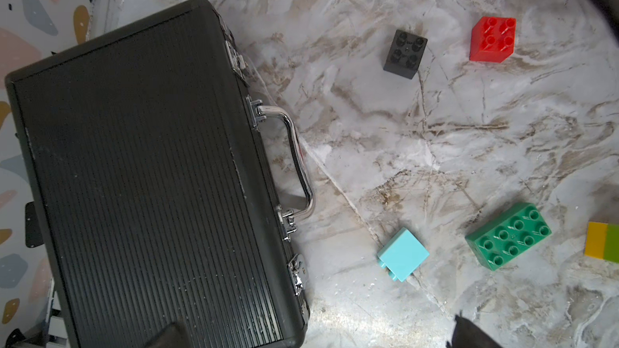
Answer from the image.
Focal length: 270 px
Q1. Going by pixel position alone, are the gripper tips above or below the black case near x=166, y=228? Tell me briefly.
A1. In the picture, the gripper tips are below the black case near x=166, y=228.

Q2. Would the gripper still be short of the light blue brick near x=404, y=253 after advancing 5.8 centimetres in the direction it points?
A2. Yep

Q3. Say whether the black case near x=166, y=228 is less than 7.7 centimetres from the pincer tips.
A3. Nope

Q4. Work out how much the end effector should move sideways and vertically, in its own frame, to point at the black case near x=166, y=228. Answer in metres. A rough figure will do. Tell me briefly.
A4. It's 0.13 metres to the left and 0.05 metres down.

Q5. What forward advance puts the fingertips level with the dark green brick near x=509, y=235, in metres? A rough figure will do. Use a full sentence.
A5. The forward distance from the fingertips along the gripper's axis to the dark green brick near x=509, y=235 is 0.14 metres.

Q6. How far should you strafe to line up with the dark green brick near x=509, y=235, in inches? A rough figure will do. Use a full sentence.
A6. The left/right displacement of the dark green brick near x=509, y=235 relative to the tool tip is 7 inches to the right.

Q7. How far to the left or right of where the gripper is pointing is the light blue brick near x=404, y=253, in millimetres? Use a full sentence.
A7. In the left-right direction, the light blue brick near x=404, y=253 is displaced from the claw by 83 millimetres to the right.

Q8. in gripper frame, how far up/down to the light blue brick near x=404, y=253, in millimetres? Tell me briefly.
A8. Move 86 millimetres down.

